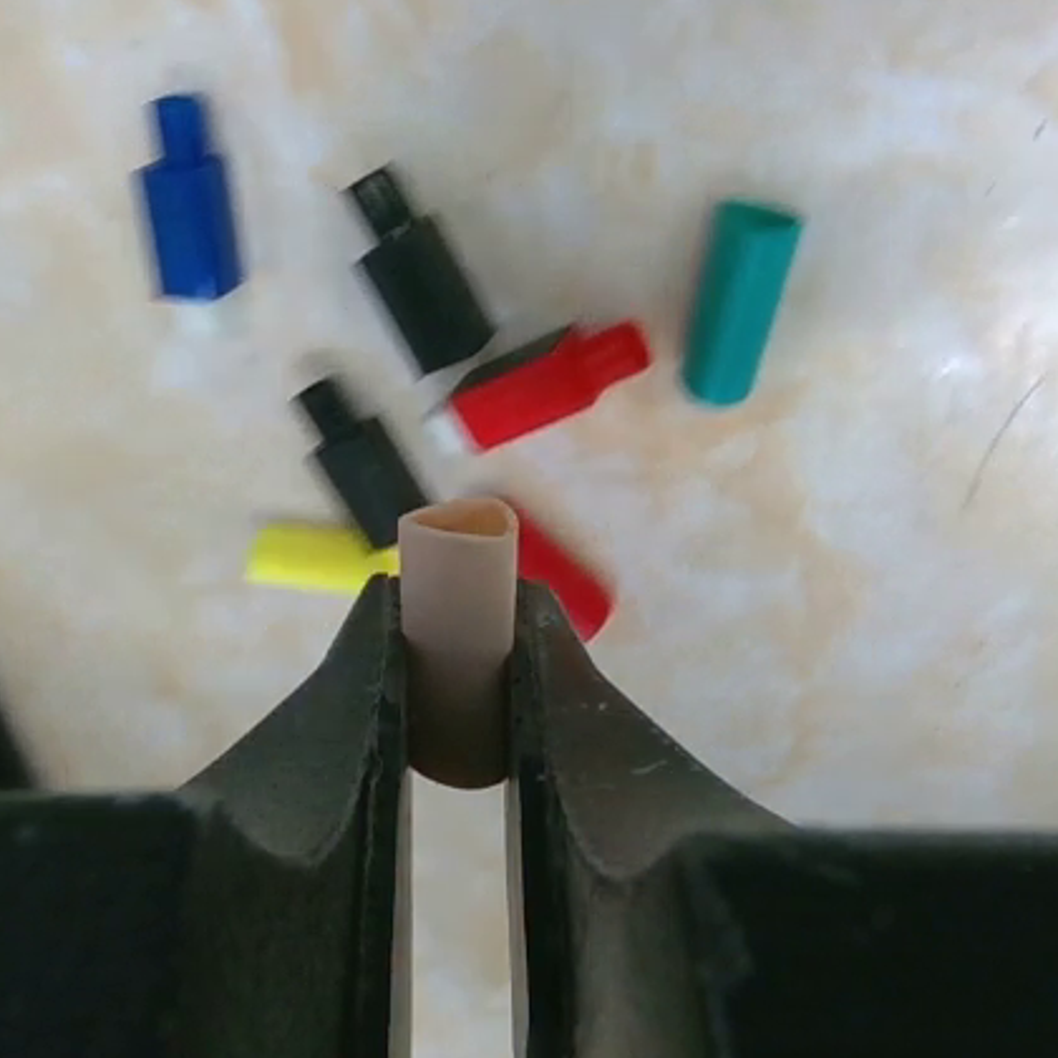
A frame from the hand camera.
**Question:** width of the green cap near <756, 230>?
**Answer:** Something like 1.2 cm.

